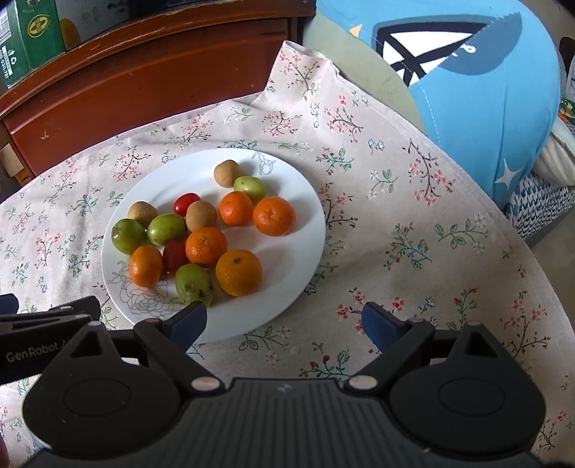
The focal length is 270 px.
Looking at this photo, what's the depth of the point at 95,312 in mm? Just the number.
144

What is the direct line distance between the point at 265,343 and the point at 350,113 in mm? Just the number.
228

Please report the distance between the lens and the point at 79,303. Measure in mm. Just the number.
129

What's the z-distance of the point at 390,315 from the camera in mm? Just the number.
107

How much is the distance from the point at 478,270 to the point at 390,315 in mm? Just the number.
127

Compute the depth of the point at 478,270 in camera coordinates. Measure in mm. Just the number.
172

how far away is the point at 350,113 from the camera in this shot
Measure in mm. Just the number.
245

Camera-to-point at 306,386 range in mm? Just the number.
56

